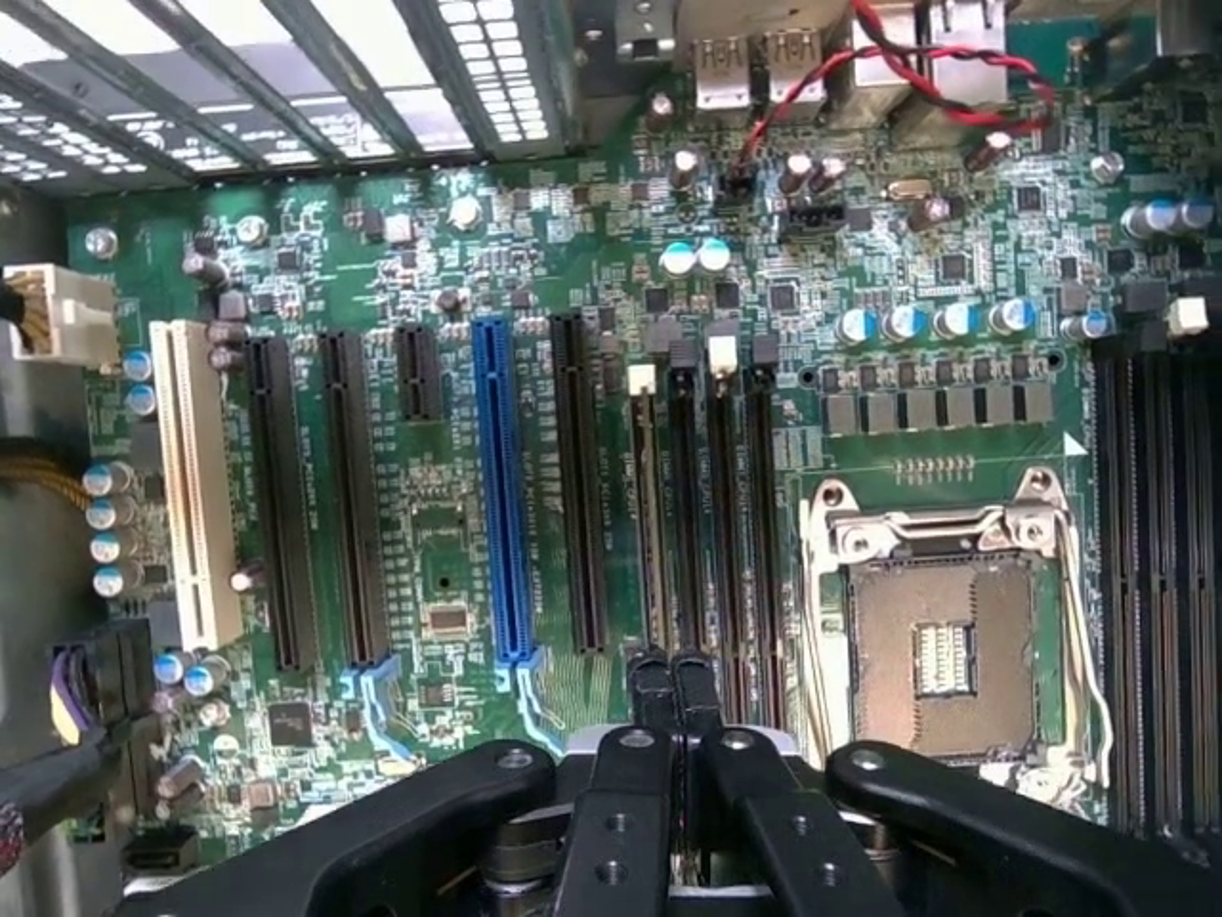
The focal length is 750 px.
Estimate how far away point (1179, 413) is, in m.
0.198
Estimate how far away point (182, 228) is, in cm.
20.4
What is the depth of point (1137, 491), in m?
0.202
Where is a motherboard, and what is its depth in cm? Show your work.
Location: (472, 434)
Opposite edges: (99, 466), (1091, 421)
Size in pixels = √((1091 - 99)² + (466 - 421)²) = 993 px
Real size ≈ 26.9 cm
Depth = focal length · real size / size in pixels = 750 · 26.9 / 993 = 20.3 cm
